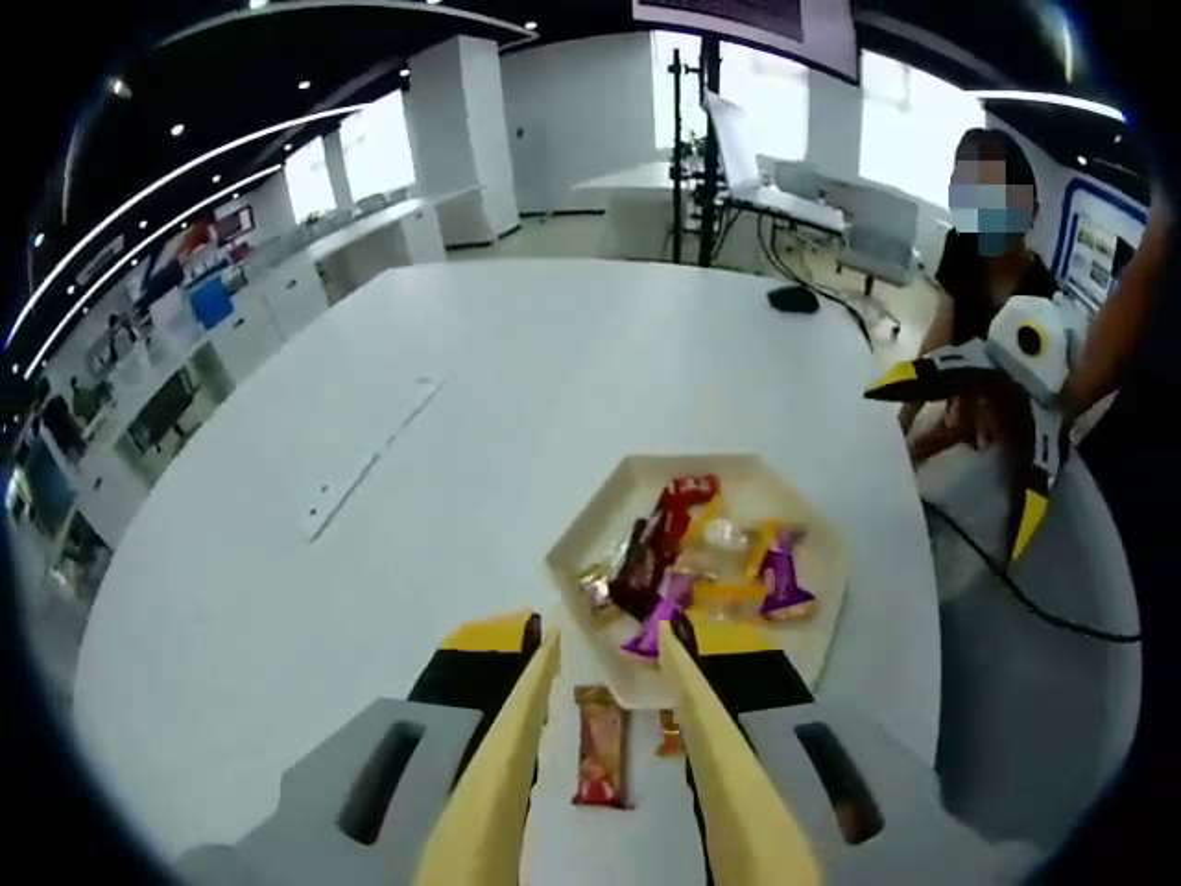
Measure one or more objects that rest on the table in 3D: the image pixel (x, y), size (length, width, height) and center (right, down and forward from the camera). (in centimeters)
1. red candy bar: [668, 523], [4.2, 2.5, 3.7], [5.7, 6.6, 27.9] cm

